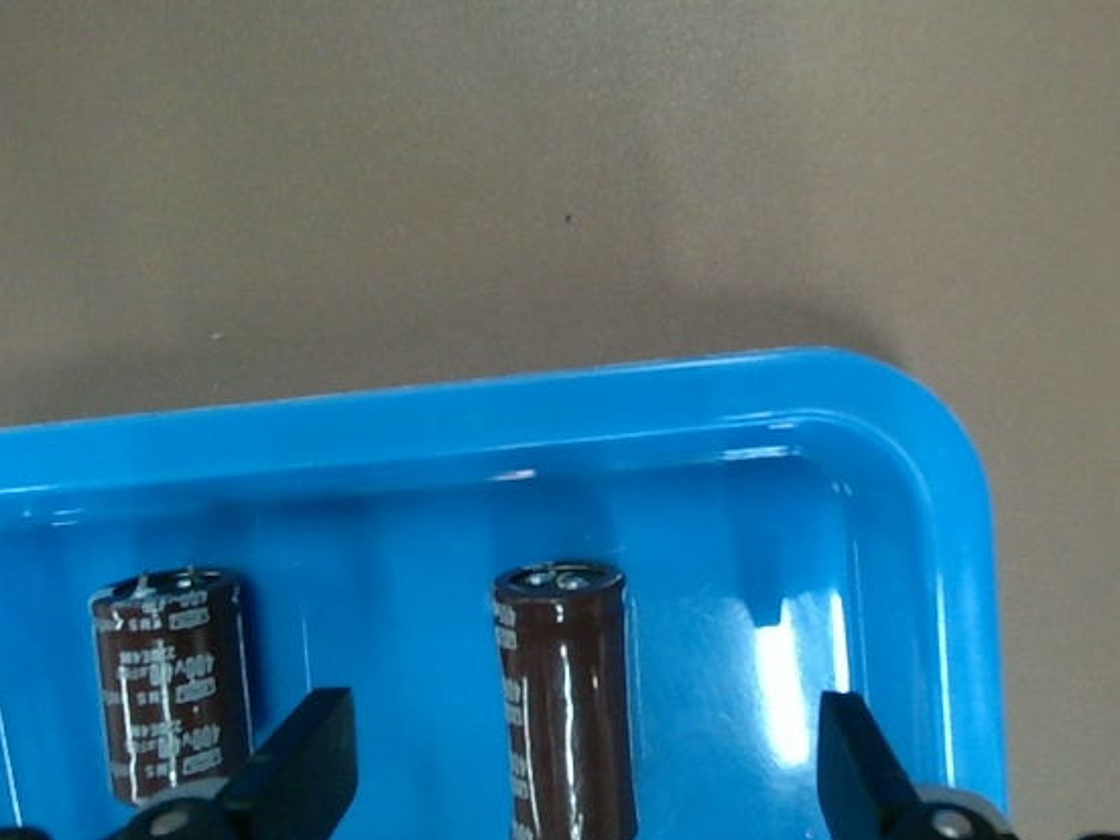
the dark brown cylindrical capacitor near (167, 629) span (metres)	0.046
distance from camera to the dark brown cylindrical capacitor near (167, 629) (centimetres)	16.7
